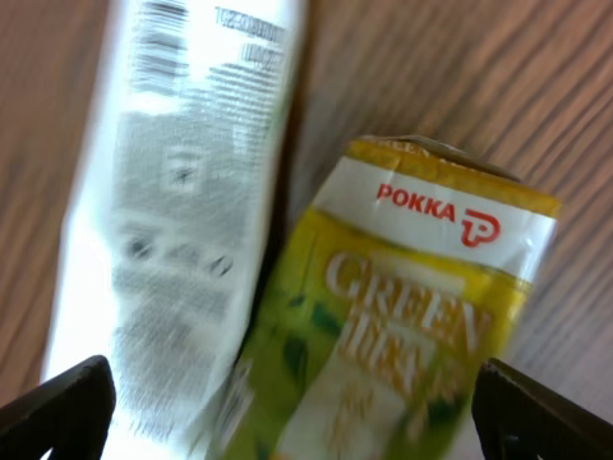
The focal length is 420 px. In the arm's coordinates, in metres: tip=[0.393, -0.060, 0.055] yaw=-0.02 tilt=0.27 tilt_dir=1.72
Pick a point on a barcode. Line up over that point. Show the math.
Barcode: at (160, 46)
Where the gripper would land: (299, 294)
Gap right in the image ≈ -0.034 m
Gap up in the image ≈ 0.077 m
Image right, in the arm's axes = (cos(yaw), sin(yaw)) = (cos(-0.02), sin(-0.02)) = (1.000, -0.020)
Image up, in the arm's axes = (-sin(yaw), cos(yaw)) = (0.020, 1.000)
Move = gap right · image right + gap up · image up = -0.034 · (1.000, -0.020) + 0.077 · (0.020, 1.000) = (-0.032, 0.078) m
New position = tip + move = (0.393, -0.060) + (-0.032, 0.078) = (0.361, 0.018) m
Distance to move = √((-0.032)² + 0.078²) = 0.084 m
Lined up already (within 0.02 m)? 0.084 ≥ 0.02, so no
